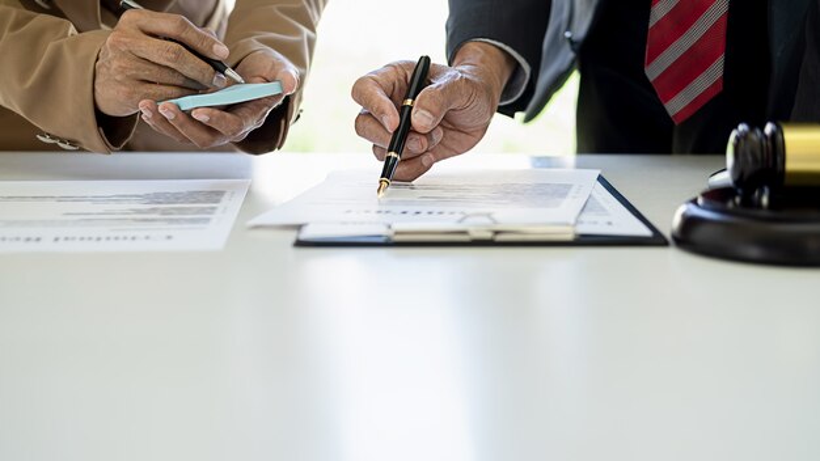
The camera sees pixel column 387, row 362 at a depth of 803 mm.
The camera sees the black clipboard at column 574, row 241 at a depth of 977 mm.
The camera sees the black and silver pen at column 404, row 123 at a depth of 1151 mm.
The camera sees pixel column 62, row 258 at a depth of 964 mm.
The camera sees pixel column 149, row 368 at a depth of 799 mm.
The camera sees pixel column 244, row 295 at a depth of 895 mm.
